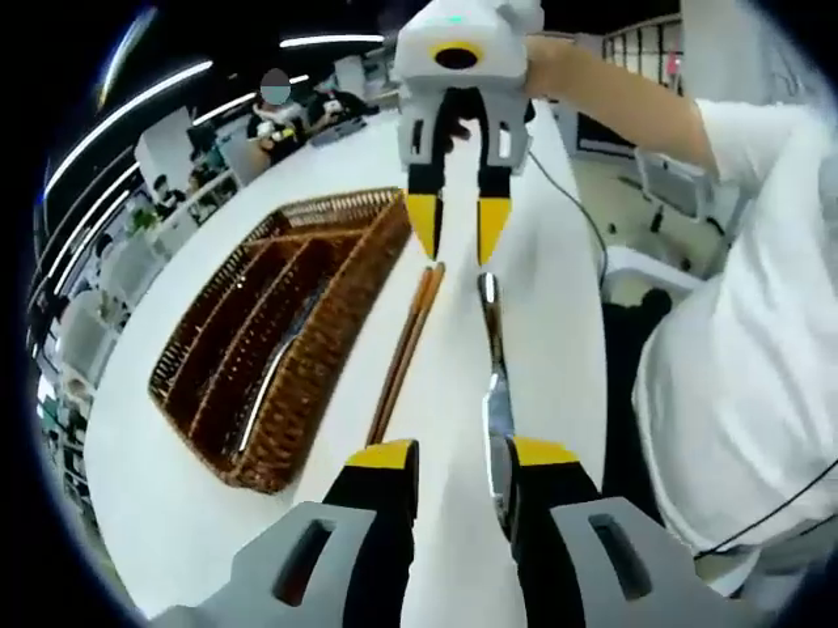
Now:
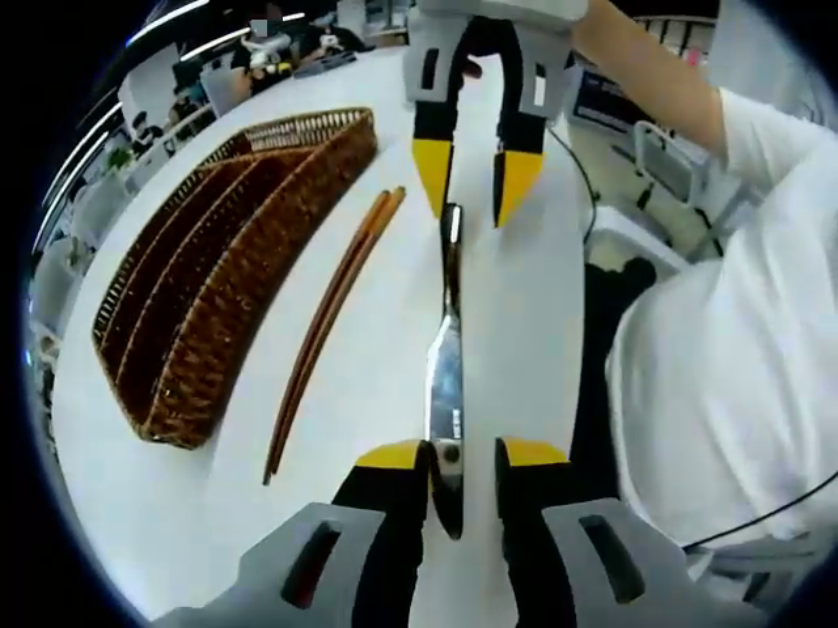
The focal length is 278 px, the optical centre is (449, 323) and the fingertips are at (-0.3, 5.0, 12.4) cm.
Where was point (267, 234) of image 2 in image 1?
[334, 311]
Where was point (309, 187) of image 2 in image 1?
[363, 268]
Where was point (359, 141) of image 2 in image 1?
[396, 221]
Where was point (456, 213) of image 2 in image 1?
[489, 280]
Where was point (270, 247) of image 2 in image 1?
[336, 322]
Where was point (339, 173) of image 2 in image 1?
[384, 251]
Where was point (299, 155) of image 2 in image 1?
[347, 237]
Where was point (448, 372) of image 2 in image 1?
[500, 415]
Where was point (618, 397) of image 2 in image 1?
[646, 422]
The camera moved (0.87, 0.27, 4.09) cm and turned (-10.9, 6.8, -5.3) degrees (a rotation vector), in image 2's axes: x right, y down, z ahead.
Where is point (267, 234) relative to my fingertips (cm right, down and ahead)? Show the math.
Match in image 1: (334, 311)
Lens distortion: too large to triangulate
Depth ≈ 14.9 cm
Right of the camera ≈ -12.2 cm
Down from the camera ≈ -5.9 cm
Offset = (right, down, depth) - fingertips = (-12.2, -5.9, 14.9) - (-0.3, 5.0, 12.4) = (-11.9, -10.9, 2.5) cm
Between the fingers? no
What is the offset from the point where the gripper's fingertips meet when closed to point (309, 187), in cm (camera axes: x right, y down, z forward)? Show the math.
Match in image 1: (363, 268)
Lens distortion: too large to triangulate
Depth ≈ 17.5 cm
Right of the camera ≈ -10.8 cm
Down from the camera ≈ -10.5 cm
Offset = (right, down, depth) - fingertips = (-10.8, -10.5, 17.5) - (-0.3, 5.0, 12.4) = (-10.5, -15.5, 5.1) cm
Between the fingers? no
